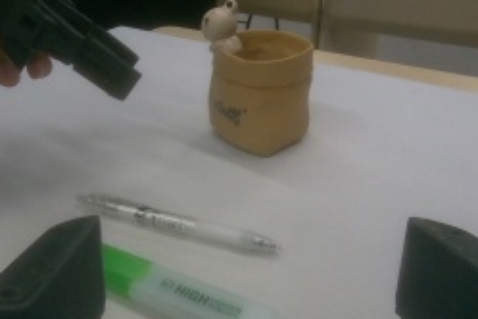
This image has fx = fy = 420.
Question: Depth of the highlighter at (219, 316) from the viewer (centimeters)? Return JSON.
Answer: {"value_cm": 20.0}

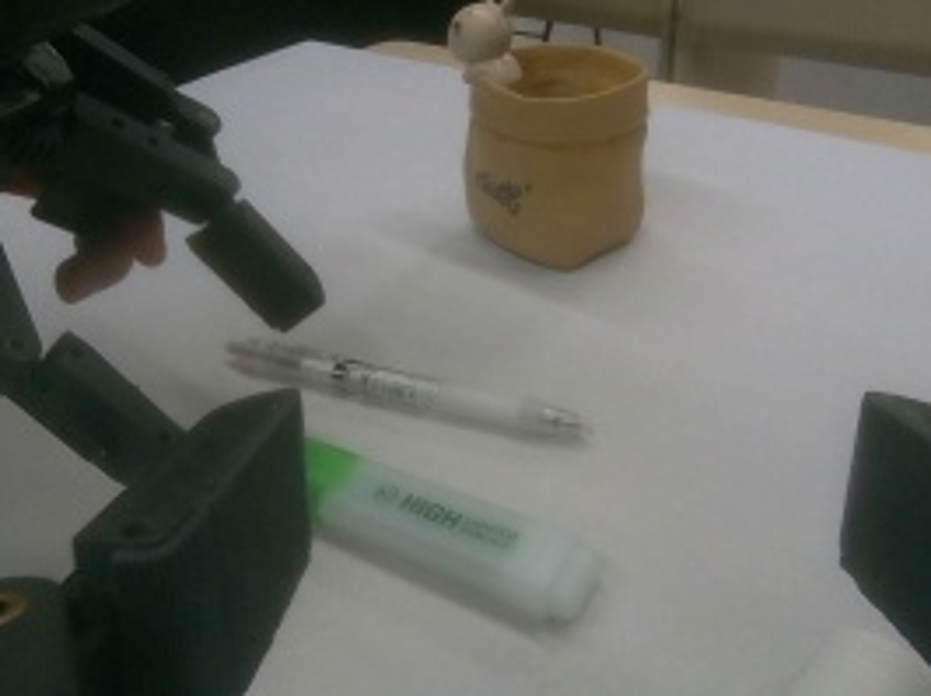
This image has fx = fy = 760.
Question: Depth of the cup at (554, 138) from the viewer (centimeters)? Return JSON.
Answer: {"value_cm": 30.0}

